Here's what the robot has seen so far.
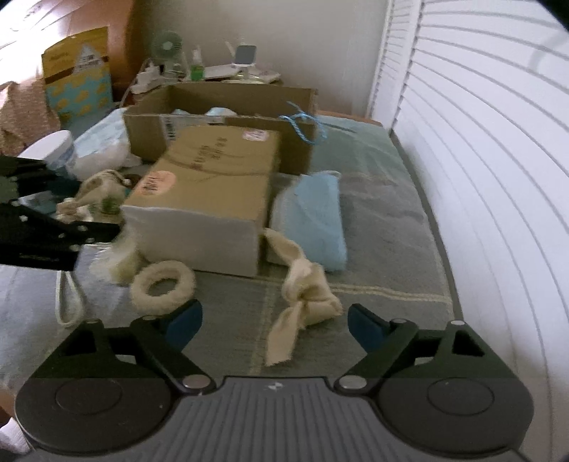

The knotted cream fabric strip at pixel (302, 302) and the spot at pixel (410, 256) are 4.6 inches apart.
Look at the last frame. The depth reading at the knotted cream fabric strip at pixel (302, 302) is 6.3 inches.
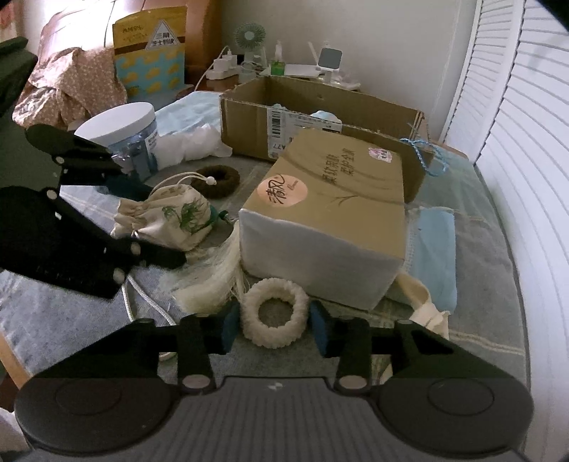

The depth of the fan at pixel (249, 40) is 24.7 inches.
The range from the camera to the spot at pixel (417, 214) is 7.5 inches.
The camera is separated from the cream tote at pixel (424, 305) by 5.5 inches.
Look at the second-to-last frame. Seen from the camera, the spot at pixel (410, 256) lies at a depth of 8.4 inches.
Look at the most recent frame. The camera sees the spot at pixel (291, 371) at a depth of 5.6 inches.
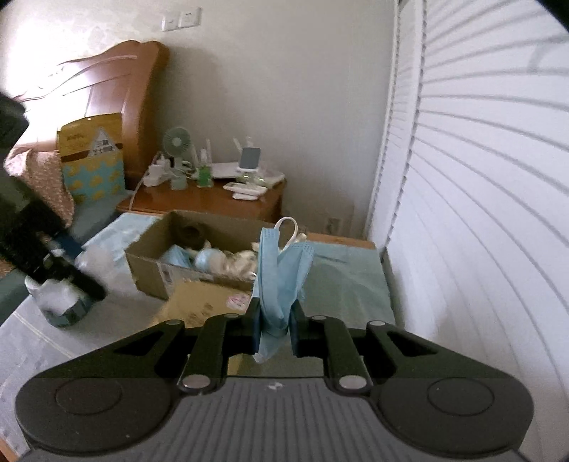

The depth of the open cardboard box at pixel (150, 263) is 11.9 inches.
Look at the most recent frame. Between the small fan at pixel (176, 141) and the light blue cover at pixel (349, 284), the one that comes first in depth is the light blue cover.
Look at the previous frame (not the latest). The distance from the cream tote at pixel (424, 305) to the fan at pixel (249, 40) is 32.9 inches.
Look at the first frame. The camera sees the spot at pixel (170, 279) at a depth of 7.3 inches.
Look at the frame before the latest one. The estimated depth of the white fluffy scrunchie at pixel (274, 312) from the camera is 6.5 inches.
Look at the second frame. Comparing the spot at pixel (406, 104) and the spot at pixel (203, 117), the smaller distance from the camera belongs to the spot at pixel (203, 117).
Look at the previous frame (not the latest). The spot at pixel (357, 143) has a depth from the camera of 8.2 inches.
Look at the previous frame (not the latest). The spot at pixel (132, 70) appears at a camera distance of 24.7 inches.
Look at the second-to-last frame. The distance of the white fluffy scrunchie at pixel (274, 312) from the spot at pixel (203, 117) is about 13.6 inches.
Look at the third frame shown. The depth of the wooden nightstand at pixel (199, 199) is 30.8 inches.
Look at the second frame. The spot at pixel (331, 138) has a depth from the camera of 8.3 inches.
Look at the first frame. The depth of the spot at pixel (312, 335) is 6.4 inches.
